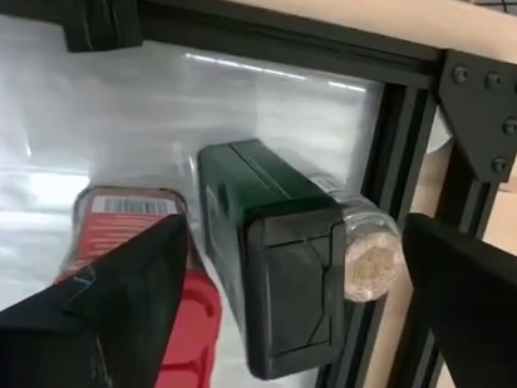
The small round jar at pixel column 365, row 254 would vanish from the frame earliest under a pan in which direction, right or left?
Left
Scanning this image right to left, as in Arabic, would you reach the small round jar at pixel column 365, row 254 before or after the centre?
Before
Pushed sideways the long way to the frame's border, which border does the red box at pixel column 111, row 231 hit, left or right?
Right
